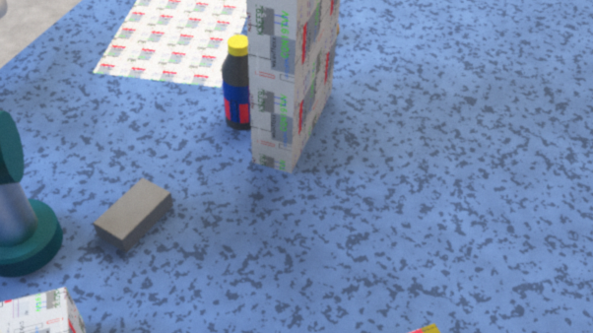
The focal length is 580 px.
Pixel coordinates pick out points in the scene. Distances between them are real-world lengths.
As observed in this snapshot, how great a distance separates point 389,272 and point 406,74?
38.9 cm

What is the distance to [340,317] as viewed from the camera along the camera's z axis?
2.108 feet

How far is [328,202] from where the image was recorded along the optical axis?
75.8cm

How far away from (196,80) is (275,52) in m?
0.30

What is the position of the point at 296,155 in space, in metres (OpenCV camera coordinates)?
(-0.001, -0.015, 0.789)

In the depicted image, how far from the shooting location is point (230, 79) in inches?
30.84

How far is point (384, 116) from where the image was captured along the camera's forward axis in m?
0.88

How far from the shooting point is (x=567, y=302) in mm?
665

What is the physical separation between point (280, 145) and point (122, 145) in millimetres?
234

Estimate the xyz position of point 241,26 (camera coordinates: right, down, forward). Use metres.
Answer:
(-0.097, -0.248, 1.032)

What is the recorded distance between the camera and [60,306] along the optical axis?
55.5cm

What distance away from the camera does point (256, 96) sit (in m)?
0.71

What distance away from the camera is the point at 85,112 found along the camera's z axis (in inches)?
34.03

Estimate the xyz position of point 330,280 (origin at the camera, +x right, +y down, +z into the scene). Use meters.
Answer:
(0.040, 0.134, 0.676)

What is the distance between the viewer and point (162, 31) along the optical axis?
3.330 ft
